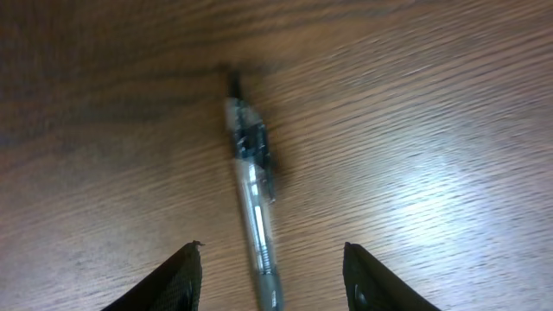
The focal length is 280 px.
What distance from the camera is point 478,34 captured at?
106 mm

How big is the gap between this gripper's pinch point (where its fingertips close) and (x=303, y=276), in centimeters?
5.7

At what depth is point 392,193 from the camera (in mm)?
127

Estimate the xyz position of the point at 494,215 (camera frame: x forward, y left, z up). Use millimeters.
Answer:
(130, -104, -29)

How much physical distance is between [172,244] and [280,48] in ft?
0.344

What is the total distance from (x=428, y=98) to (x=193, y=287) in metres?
0.112

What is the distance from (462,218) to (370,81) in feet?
0.262

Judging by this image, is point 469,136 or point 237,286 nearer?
point 469,136

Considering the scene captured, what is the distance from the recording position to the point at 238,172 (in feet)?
0.411

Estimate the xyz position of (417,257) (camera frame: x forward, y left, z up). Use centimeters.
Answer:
(13.8, -7.1, -5.1)

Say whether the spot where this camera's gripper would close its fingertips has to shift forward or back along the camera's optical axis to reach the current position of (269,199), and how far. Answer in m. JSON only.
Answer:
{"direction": "forward", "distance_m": 0.032}

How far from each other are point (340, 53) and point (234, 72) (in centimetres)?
4.2

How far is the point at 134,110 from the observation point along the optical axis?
0.384 ft

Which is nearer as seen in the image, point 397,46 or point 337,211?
point 397,46

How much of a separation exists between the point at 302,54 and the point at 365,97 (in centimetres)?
3.1

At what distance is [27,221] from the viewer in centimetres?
13.5

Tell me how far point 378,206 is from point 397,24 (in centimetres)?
7.7

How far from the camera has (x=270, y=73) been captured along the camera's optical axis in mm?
112

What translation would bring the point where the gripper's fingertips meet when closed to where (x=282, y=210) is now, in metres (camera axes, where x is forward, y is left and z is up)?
(0.036, -0.004, 0.009)

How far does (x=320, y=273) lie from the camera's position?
0.142m

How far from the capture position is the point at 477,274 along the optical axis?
0.141 meters

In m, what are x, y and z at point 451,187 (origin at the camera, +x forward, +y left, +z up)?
(0.126, -0.080, -0.015)

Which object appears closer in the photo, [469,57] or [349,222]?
[469,57]

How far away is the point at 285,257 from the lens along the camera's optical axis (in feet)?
0.458

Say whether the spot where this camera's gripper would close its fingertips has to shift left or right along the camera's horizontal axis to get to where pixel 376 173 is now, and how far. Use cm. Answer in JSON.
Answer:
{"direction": "right", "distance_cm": 4.6}
